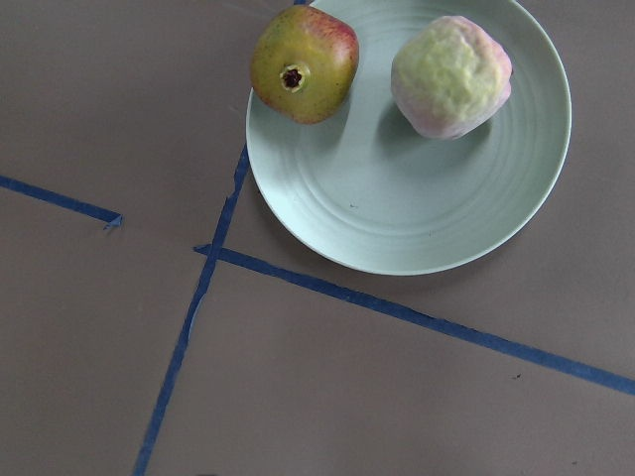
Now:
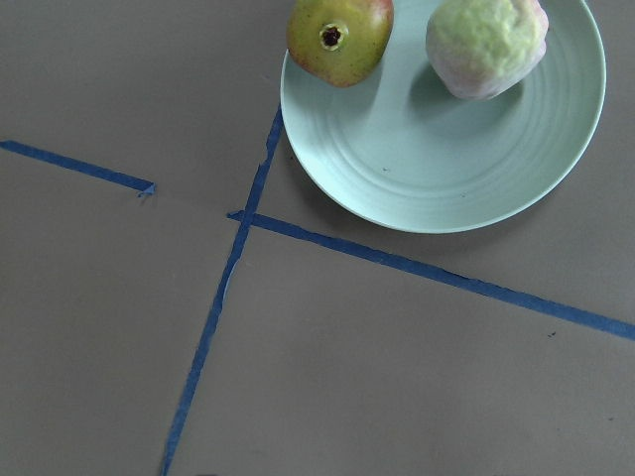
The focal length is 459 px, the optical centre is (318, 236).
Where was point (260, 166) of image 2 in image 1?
[228, 198]
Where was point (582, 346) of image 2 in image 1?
[547, 389]
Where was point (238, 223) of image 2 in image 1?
[205, 257]
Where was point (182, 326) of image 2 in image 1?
[147, 362]
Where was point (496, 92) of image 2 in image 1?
[461, 133]
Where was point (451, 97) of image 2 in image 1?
[418, 135]
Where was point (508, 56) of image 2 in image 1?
[469, 102]
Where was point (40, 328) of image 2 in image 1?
[4, 361]
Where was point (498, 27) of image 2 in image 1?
[459, 73]
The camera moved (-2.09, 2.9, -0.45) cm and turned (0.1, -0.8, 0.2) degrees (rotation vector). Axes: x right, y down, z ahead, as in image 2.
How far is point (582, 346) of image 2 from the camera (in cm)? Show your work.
In image 1: (547, 389)
Lens distortion: small
With the camera's turn undone = (547, 389) rotated by (-0.1, 0.8, -0.2) degrees = (556, 390)
Parallax in y = 390 - 346 = 44 px
Pixels from centre = 390 - 236 = 154 px
Depth = (focal length * move down - pixels from centre * move ahead) / parallax = (459 * 2.9 - 154 * (-0.45)) / 44 = (1331.1 - (-69.3)) / 44 = 1400.4 / 44 = 31.8 cm
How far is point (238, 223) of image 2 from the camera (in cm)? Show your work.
In image 1: (205, 257)
Lens distortion: small
With the camera's turn undone = (205, 257) rotated by (-0.1, 0.8, -0.2) degrees = (212, 258)
Parallax in y = 258 - 223 = 35 px
Pixels from centre = 258 - 236 = 22 px
Depth = (focal length * move down - pixels from centre * move ahead) / parallax = (459 * 2.9 - 22 * (-0.45)) / 35 = (1331.1 - (-9.9)) / 35 = 1341 / 35 = 38.3 cm
